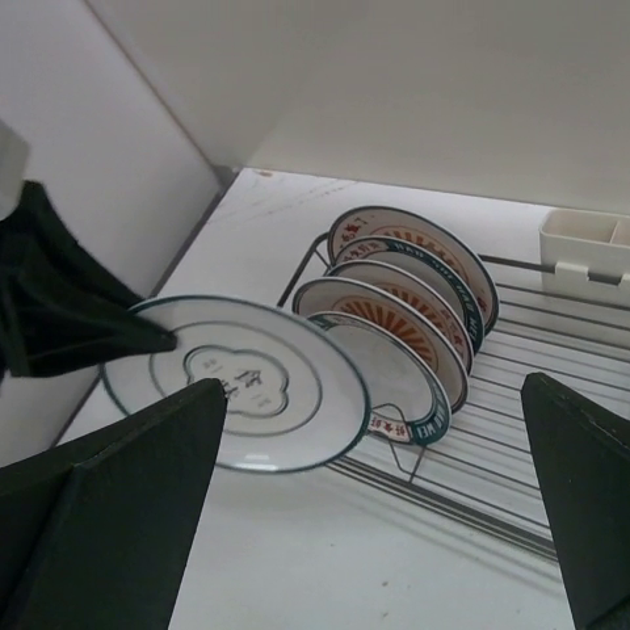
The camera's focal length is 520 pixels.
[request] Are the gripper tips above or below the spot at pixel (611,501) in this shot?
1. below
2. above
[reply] 2
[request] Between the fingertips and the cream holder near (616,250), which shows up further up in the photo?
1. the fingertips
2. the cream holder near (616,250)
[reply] 2
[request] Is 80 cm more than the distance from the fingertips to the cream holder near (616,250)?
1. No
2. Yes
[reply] 2
